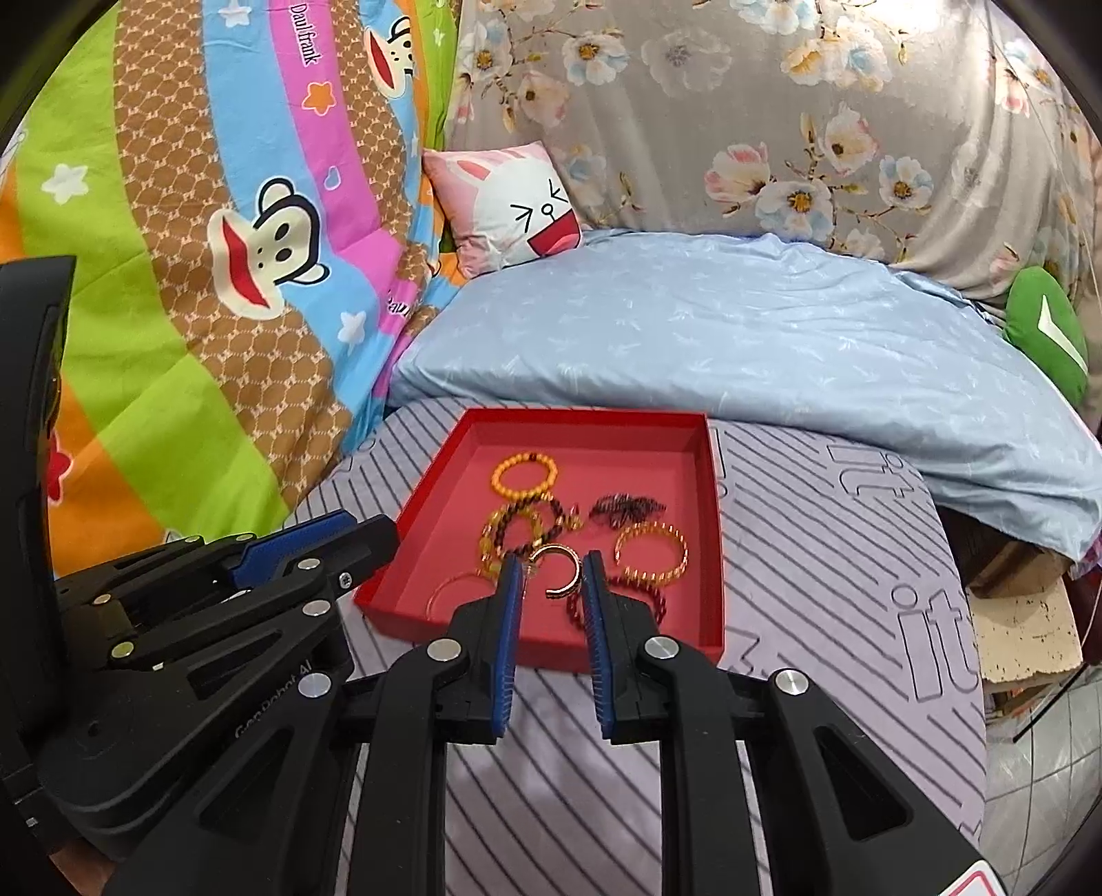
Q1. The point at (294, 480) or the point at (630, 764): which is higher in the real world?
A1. point at (294, 480)

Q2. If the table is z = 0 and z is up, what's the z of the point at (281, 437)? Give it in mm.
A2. 73

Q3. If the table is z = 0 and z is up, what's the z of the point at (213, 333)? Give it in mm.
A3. 208

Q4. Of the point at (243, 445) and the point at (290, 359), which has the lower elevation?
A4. point at (243, 445)

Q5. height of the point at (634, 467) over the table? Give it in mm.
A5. 0

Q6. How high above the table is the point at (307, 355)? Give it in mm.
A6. 127

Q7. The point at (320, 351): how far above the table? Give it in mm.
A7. 123

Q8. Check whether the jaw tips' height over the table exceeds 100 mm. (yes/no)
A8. Yes

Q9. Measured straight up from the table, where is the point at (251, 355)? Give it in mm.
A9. 164

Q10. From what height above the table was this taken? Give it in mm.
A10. 274

